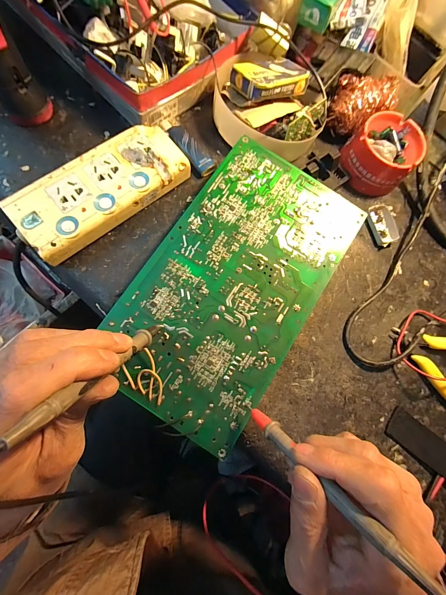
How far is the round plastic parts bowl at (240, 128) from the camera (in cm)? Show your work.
Edges: (221, 65), (298, 159)
True span ≈ 14.0 cm
Span in pixels = √((298 − 221)² + (159 − 65)²) = 122 px
Focal length ≈ 260 px
Distance = focal length × true span ÷ span in pixels = 260 × 14.0 ÷ 122 = 29.8 cm
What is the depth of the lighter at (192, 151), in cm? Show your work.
Edges: (171, 127), (210, 174)
True span ≈ 7.2 cm
Span in pixels = √((210 − 171)² + (174 − 127)²) = 61 px
Distance = focal length × true span ÷ span in pixels = 260 × 7.2 ÷ 61 = 30.7 cm
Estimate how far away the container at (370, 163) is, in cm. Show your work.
Edges: (349, 186), (414, 121)
True span ≈ 11.3 cm
Span in pixels = √((414 − 349)² + (186 − 121)²) = 92 px
Distance = focal length × true span ÷ span in pixels = 260 × 11.3 ÷ 92 = 31.9 cm
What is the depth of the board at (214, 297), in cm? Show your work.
Edges: (299, 169), (149, 412)
True span ≈ 27.2 cm
Span in pixels = √((299 − 149)² + (412 − 169)²) = 286 px
Distance = focal length × true span ÷ span in pixels = 260 × 27.2 ÷ 286 = 24.7 cm
